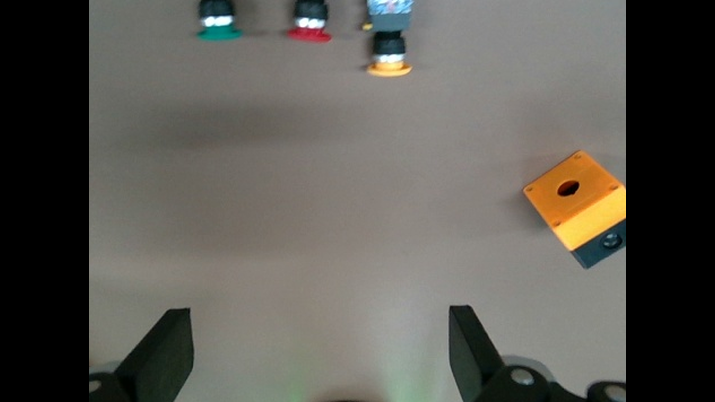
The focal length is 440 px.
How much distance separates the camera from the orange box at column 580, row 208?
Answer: 39.9 centimetres or so.
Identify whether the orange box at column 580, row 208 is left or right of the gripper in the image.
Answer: Right, that's it.
